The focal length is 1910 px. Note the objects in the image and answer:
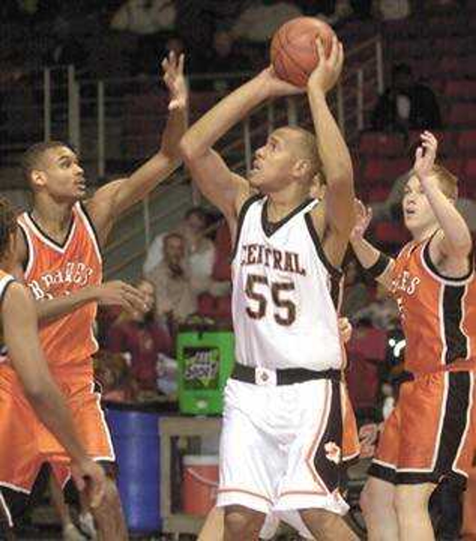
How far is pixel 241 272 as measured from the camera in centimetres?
761

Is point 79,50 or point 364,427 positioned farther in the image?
point 79,50

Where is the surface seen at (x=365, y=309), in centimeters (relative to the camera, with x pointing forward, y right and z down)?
(1359, 91, 28)

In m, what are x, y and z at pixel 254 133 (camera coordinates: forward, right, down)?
(16.31, 0.14, -1.17)

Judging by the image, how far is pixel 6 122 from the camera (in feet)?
61.3

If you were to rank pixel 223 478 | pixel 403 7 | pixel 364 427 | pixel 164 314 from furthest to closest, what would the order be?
pixel 403 7
pixel 164 314
pixel 364 427
pixel 223 478

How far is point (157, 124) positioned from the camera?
17969 millimetres

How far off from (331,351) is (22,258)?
5.28ft

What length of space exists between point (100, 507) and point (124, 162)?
9.77m

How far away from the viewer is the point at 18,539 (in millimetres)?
11578

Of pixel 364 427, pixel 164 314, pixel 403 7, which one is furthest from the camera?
pixel 403 7

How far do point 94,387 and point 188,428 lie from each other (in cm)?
317

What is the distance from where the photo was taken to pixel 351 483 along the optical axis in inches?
450

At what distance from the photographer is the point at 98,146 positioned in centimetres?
1750

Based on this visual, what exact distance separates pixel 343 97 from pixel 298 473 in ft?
33.9

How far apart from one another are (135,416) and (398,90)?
5.56 metres

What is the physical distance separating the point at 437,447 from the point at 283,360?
2.98ft

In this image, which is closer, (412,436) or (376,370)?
(412,436)

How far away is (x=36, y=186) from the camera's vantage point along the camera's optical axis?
863 cm

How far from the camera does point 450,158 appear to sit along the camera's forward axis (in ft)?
52.4

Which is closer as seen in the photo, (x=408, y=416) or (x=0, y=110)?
(x=408, y=416)

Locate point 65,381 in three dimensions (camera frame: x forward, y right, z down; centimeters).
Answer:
(833, -75, 48)

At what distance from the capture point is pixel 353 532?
7688 millimetres
